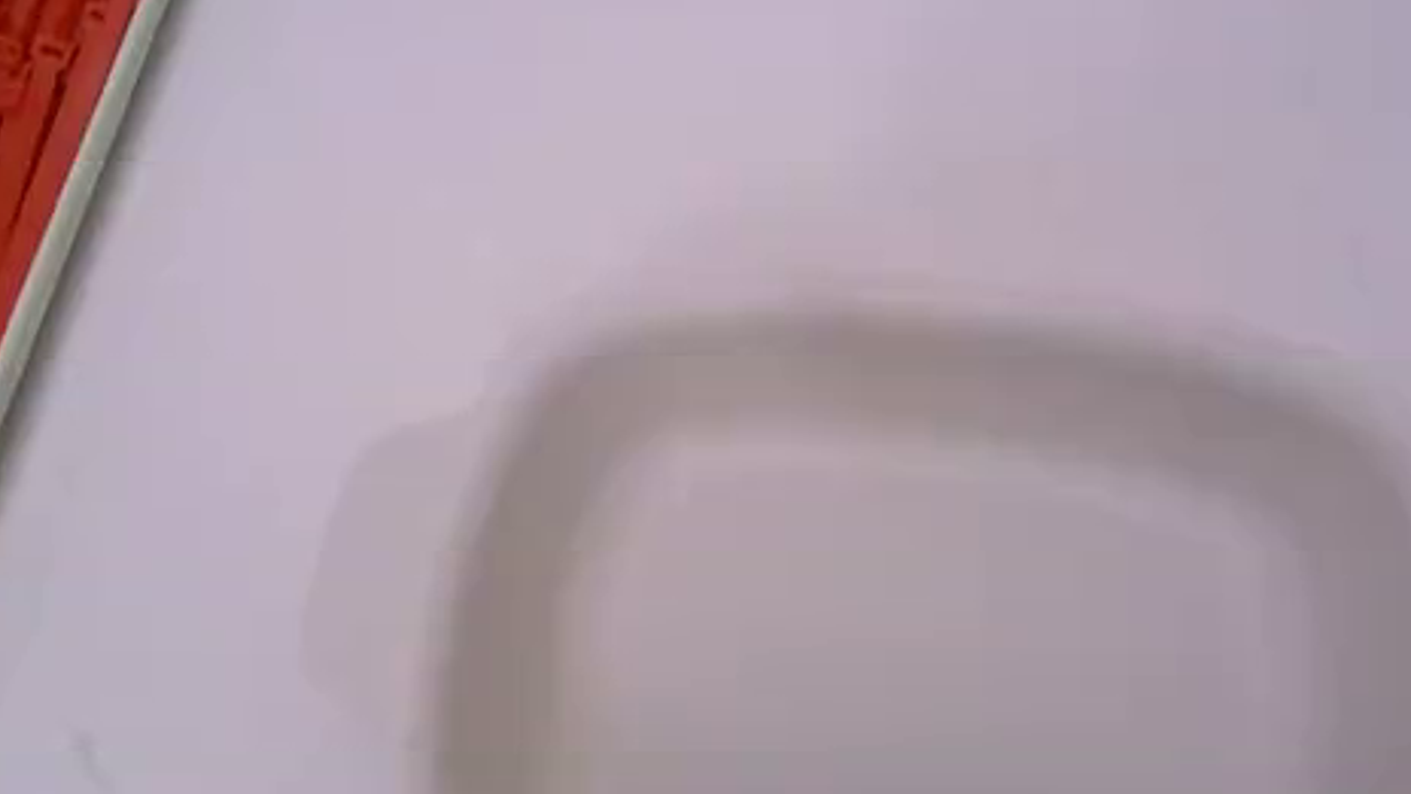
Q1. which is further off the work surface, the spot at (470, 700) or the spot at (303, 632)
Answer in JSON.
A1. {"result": "spot at (470, 700)"}

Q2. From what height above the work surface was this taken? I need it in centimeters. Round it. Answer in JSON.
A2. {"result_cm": 26}

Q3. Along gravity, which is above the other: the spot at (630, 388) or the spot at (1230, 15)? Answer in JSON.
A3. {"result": "spot at (630, 388)"}

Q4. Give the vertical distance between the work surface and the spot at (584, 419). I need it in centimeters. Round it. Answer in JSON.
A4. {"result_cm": 3}

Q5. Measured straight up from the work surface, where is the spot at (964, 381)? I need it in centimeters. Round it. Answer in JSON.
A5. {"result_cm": 2}

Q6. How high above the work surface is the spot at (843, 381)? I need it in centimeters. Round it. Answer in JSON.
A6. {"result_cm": 2}

